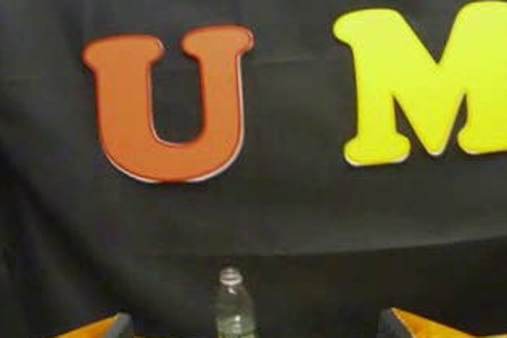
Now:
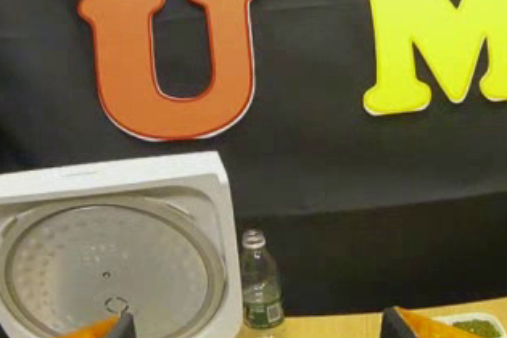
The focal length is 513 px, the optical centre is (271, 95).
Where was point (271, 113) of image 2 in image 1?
[258, 160]
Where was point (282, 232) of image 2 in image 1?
[262, 271]
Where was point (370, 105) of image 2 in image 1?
[351, 156]
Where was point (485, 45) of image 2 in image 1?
[464, 100]
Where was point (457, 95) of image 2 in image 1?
[436, 148]
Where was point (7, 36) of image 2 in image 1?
[17, 78]
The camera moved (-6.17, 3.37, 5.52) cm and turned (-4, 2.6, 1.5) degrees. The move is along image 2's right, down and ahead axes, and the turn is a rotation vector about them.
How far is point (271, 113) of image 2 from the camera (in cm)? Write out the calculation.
In image 1: (258, 160)
Lens distortion: too large to triangulate
Depth by eye ≈ 83.4 cm
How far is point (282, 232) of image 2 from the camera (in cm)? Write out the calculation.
In image 1: (262, 271)
Lens distortion: too large to triangulate
Depth by eye ≈ 82.0 cm
